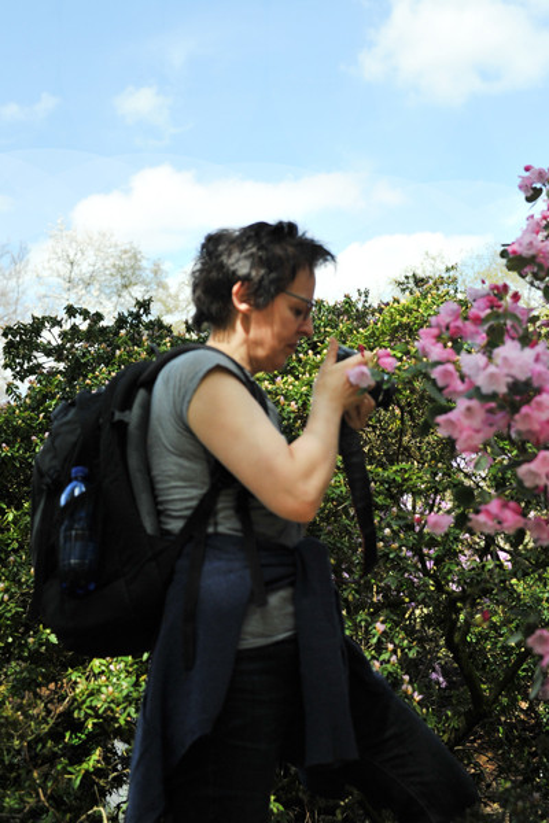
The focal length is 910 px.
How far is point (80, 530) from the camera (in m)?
1.764
